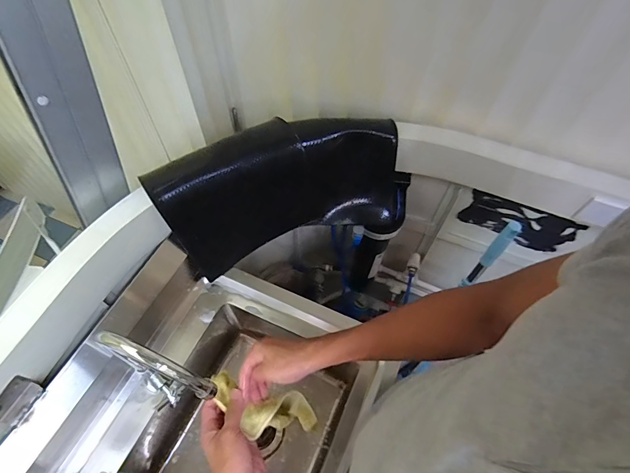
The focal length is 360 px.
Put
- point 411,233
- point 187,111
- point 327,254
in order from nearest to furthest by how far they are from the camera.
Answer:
point 187,111 < point 411,233 < point 327,254

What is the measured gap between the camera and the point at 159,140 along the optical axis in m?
0.956

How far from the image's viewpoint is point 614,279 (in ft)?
0.706

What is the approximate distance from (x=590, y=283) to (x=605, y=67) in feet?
1.945

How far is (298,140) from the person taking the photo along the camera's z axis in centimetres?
70.4

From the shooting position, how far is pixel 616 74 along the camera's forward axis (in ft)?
2.035

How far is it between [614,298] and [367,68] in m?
0.677

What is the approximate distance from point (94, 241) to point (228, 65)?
0.512 m

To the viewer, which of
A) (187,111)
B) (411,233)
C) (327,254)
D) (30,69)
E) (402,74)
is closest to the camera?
(30,69)

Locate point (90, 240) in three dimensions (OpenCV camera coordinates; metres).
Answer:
(-0.382, 0.007, 0.619)

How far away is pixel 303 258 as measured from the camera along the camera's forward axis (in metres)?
1.160

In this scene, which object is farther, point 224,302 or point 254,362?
point 224,302

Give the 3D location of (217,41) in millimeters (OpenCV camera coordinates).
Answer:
(-219, -440, 819)

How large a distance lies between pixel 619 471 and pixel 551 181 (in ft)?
2.061

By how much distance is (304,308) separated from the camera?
739 millimetres

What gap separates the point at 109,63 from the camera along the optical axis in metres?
0.793

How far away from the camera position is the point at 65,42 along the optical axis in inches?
18.54

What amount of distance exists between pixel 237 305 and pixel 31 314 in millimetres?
337

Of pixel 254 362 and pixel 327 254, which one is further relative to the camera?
pixel 327 254

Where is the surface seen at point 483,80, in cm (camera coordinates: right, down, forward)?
(30.8, -28.6, 66.5)

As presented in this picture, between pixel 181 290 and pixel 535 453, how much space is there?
2.191ft

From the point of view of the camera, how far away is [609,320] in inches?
7.95

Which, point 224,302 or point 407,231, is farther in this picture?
point 407,231
